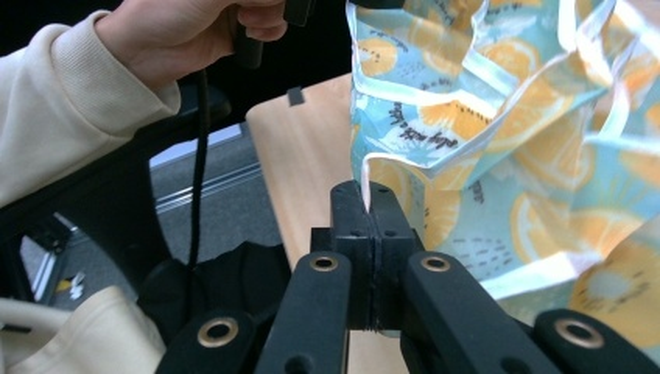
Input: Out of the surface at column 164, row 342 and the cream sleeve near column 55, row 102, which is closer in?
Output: That would be the cream sleeve near column 55, row 102.
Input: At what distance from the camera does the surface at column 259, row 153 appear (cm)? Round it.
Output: Depth: 40 cm.
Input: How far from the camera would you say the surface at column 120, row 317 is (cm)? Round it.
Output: It's 25 cm away.
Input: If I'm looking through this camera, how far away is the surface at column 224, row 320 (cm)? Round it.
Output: 6 cm, roughly.
